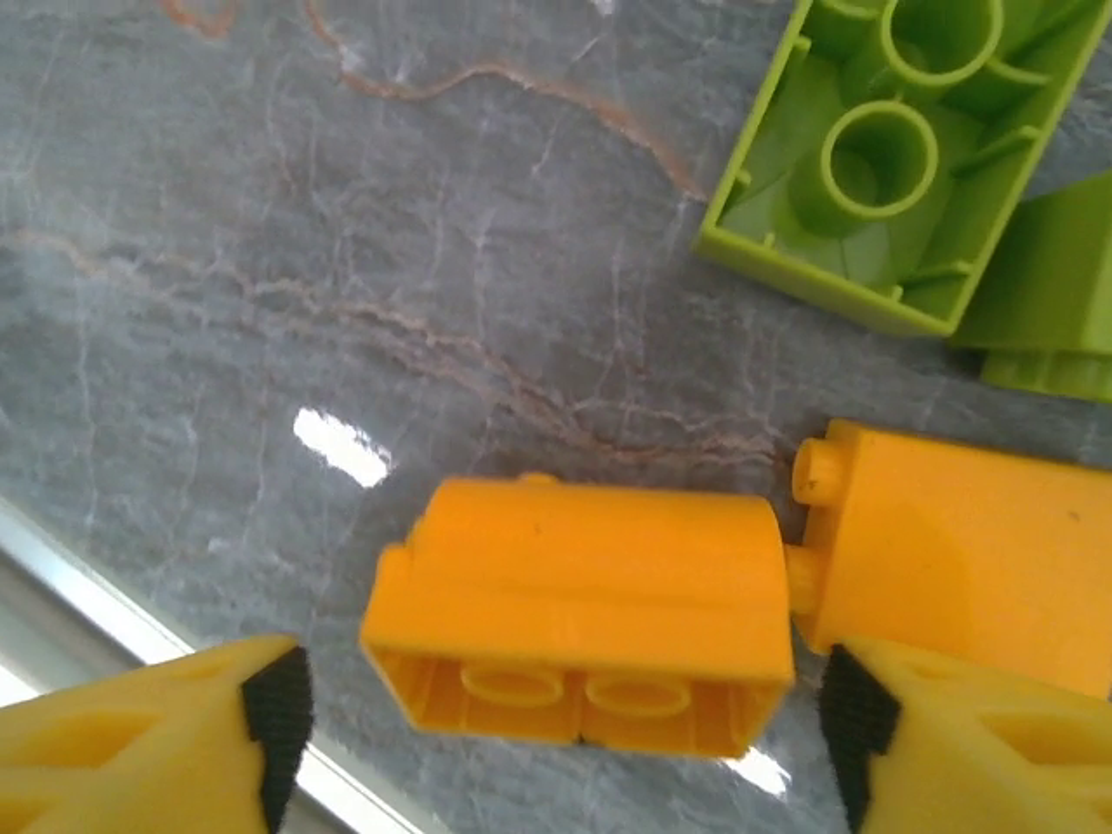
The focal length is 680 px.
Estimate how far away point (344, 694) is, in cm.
11.6
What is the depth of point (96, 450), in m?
0.116
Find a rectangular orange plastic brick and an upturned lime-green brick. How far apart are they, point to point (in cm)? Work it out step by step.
Rectangular orange plastic brick: at (574, 600), depth ~ 7.7 cm
Upturned lime-green brick: at (888, 158), depth ~ 8.7 cm
Gap in the image plane ~ 6.8 cm
Depth gap = 8.7 - 7.7 = 1.0 cm
Straight-line distance = sqrt(gap in the image plane**2 + depth gap**2) = sqrt(6.8**2 + 1.0**2) = 6.9 cm
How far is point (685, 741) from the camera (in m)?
0.092
